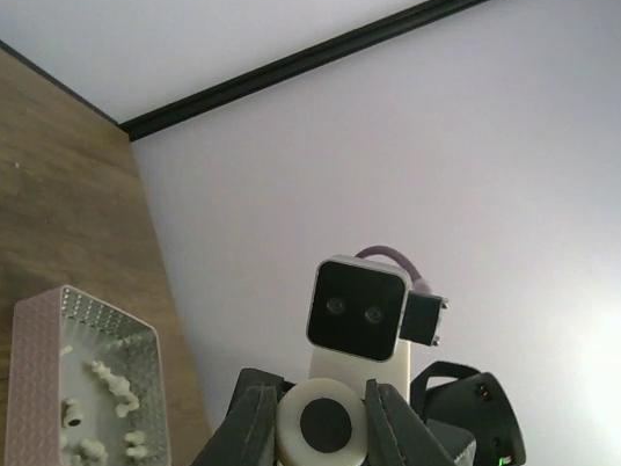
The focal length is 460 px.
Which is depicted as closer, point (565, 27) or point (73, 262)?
point (73, 262)

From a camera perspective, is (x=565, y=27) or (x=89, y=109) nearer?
(x=89, y=109)

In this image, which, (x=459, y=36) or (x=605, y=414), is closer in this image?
(x=605, y=414)

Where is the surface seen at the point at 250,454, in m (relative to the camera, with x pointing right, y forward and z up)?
(-0.009, 0.066, -0.033)

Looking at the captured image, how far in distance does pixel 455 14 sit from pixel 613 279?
551 millimetres

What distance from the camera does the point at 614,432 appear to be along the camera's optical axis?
2.256 feet

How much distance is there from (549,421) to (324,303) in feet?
2.22

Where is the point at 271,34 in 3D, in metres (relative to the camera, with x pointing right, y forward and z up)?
(-0.066, 0.784, 0.339)

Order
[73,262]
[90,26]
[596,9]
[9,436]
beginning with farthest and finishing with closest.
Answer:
[596,9]
[90,26]
[73,262]
[9,436]

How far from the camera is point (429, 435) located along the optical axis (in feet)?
0.22

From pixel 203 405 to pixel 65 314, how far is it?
32.5 centimetres

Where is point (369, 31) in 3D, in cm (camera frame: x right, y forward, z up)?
(10.9, 84.6, 37.2)

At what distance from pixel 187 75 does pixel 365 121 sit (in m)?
0.33

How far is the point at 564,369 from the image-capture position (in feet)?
2.35

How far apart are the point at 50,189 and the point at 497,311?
2.240ft

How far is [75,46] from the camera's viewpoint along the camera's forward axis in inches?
25.90

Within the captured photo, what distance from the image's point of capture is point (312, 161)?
33.13 inches

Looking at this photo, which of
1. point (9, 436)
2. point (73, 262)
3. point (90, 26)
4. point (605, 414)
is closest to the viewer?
point (9, 436)

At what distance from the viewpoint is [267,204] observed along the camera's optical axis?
2.751 feet

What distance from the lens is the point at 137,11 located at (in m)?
0.64

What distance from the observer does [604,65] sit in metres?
0.80

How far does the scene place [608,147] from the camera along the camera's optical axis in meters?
0.77

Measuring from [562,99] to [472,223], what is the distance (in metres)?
0.28
